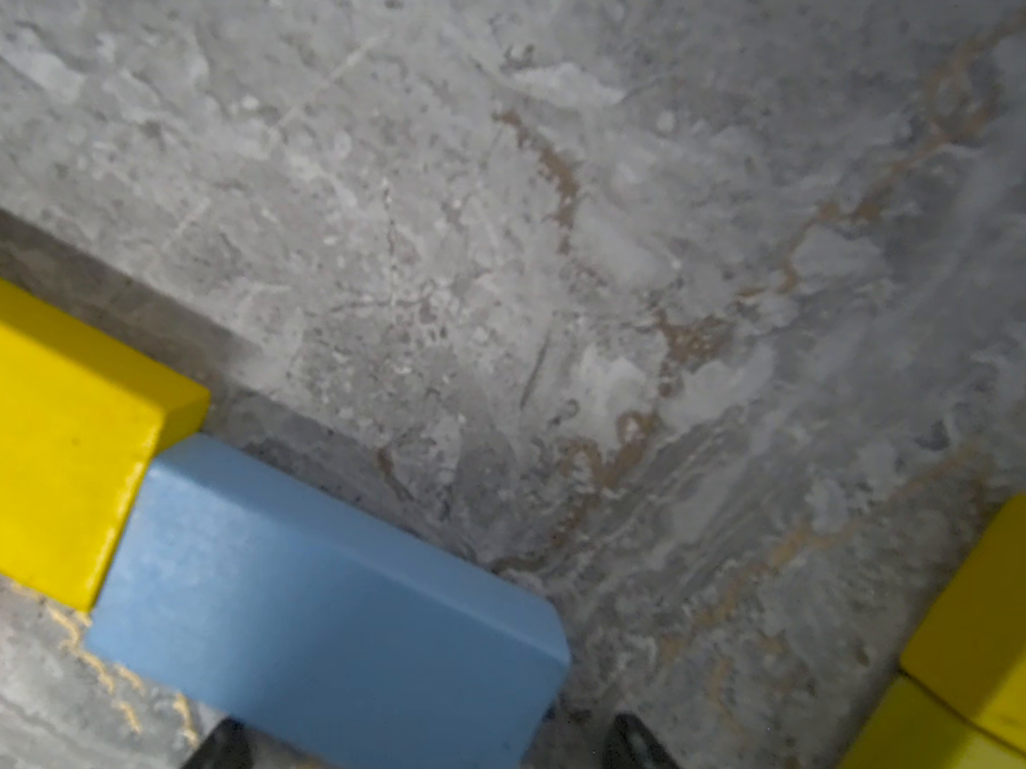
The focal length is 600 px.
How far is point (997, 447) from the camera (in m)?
0.09
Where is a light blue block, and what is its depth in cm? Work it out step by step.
Location: (335, 631)
Edges: (124, 531), (535, 731)
Apparent size = √((535 − 124)² + (731 − 531)²) = 457 px
Physical size ≈ 6.0 cm
Depth = focal length × physical size ÷ apparent size = 600 × 6.0 ÷ 457 = 7.9 cm
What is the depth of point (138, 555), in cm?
7.8
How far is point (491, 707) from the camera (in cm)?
8.0
